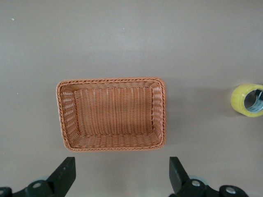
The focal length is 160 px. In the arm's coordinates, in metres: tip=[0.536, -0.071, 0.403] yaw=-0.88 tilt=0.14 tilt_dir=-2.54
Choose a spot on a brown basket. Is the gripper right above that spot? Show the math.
Brown basket: at (111, 114)
Going straight down, the gripper lands at: (130, 92)
Gap right in the picture ≈ -0.071 m
Gap up in the picture ≈ -0.076 m
Picture right, in the arm's axes = (cos(yaw), sin(yaw)) = (cos(-0.88), sin(-0.88)) = (0.637, -0.771)
Picture up, in the arm's axes = (-sin(yaw), cos(yaw)) = (0.771, 0.637)
Move = gap right × picture right + gap up × picture up = -0.071 × (0.637, -0.771) + (-0.076) × (0.771, 0.637) = (-0.104, 0.006) m
New position = tip + move = (0.536, -0.071) + (-0.104, 0.006) = (0.432, -0.065) m
Length of the move = √((-0.104)² + 0.006²) = 0.104 m
Lined up (within 0.02 m)? 0.104 ≥ 0.02, so no
